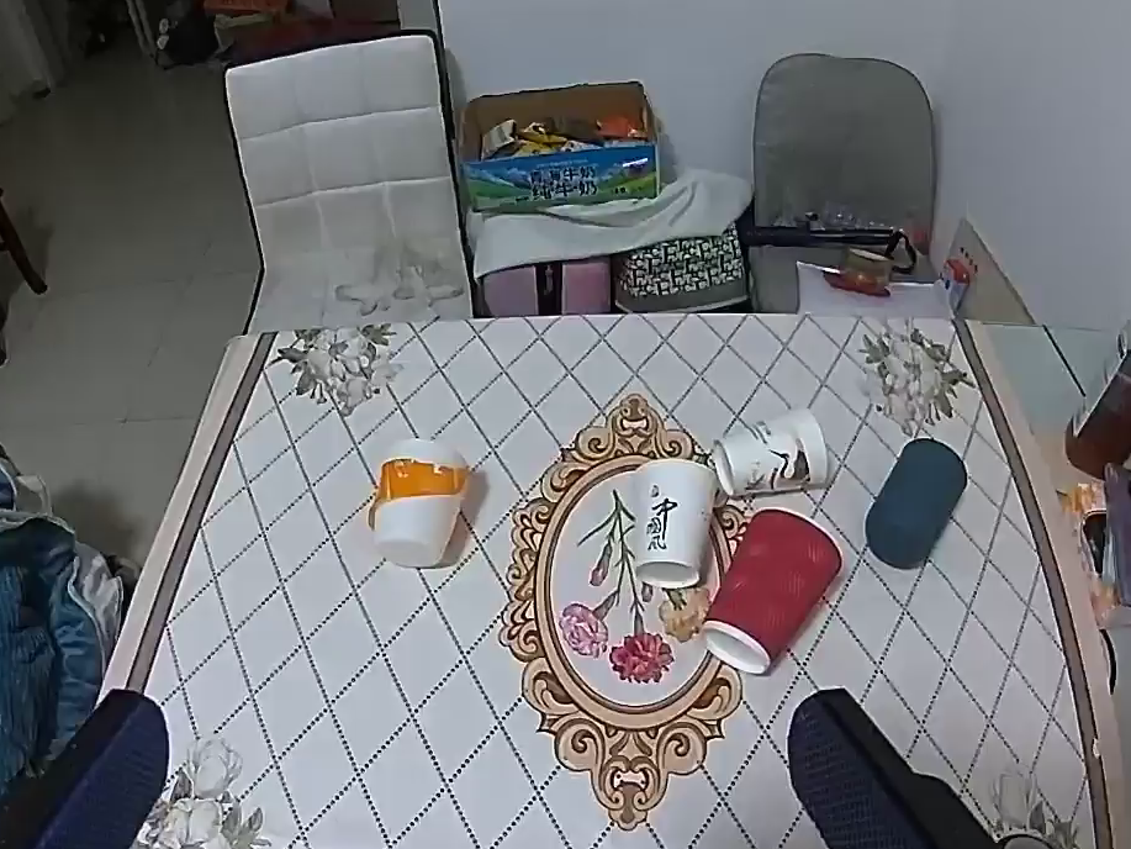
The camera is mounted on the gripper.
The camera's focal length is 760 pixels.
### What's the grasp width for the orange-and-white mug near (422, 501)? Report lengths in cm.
roughly 7.6 cm

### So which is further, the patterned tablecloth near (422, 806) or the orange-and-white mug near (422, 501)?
The orange-and-white mug is the more distant one.

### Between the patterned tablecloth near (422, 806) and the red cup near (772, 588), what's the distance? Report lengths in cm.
Approximately 31.6 cm.

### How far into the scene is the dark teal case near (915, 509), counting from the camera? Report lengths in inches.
I'd say 22.9 in.

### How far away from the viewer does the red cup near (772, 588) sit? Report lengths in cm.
Depth: 54.7 cm.

